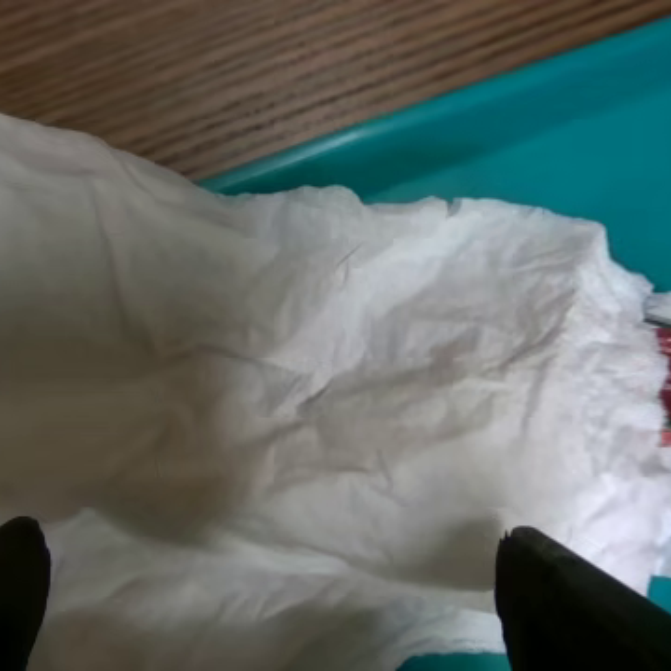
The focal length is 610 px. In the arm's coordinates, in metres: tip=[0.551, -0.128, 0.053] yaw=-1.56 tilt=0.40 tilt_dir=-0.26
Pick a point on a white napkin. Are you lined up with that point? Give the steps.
White napkin: pixel (293, 384)
Spot straight below the gripper: (259, 508)
Error right in the picture ≈ 0.005 m
Error up in the picture ≈ 0.024 m
Picture right, in the arm's axes = (cos(yaw), sin(yaw)) = (cos(-1.56), sin(-1.56)) = (0.011, -1.000)
Picture up, in the arm's axes = (-sin(yaw), cos(yaw)) = (1.000, 0.011)
Move = error right · picture right + error up · picture up = 0.005 · (0.011, -1.000) + 0.024 · (1.000, 0.011) = (0.024, -0.005) m
Goal = tip + move = (0.551, -0.128) + (0.024, -0.005) = (0.575, -0.133) m
Distance to move = √(0.024² + (-0.005)²) = 0.025 m
Lined up (within 0.02 m)? 0.025 ≥ 0.02, so no
